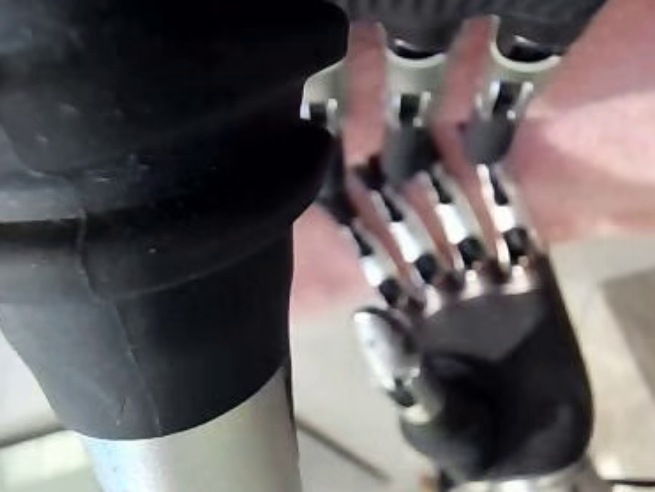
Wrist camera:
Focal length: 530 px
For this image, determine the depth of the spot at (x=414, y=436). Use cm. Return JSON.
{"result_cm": 24.5}
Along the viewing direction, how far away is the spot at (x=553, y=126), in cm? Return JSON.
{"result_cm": 25.0}
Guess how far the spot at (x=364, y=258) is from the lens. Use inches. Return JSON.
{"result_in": 10.5}
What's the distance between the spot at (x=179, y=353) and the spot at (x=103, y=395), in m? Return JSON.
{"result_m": 0.012}
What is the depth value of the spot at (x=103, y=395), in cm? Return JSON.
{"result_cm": 7.3}
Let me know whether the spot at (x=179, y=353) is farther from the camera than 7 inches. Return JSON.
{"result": false}
